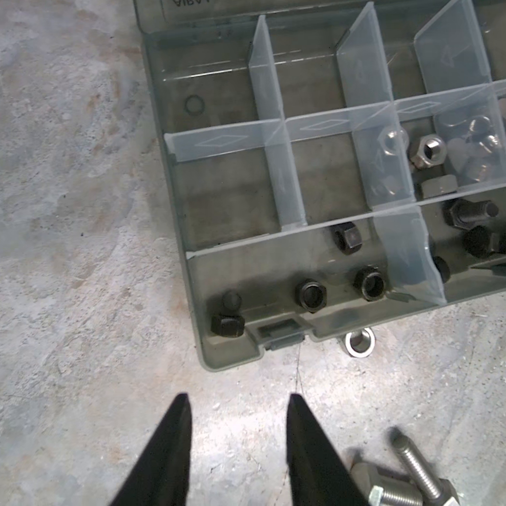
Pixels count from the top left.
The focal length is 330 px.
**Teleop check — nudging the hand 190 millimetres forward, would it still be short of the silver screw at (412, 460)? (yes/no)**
No

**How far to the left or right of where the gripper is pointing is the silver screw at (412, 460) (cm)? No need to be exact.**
Right 13 centimetres

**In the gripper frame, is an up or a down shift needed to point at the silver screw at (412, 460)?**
Down

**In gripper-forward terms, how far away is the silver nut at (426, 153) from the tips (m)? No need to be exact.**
0.20 metres

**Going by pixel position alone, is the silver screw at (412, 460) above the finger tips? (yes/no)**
No

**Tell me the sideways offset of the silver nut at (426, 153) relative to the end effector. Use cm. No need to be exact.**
Right 16 centimetres

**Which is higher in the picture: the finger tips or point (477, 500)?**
The finger tips

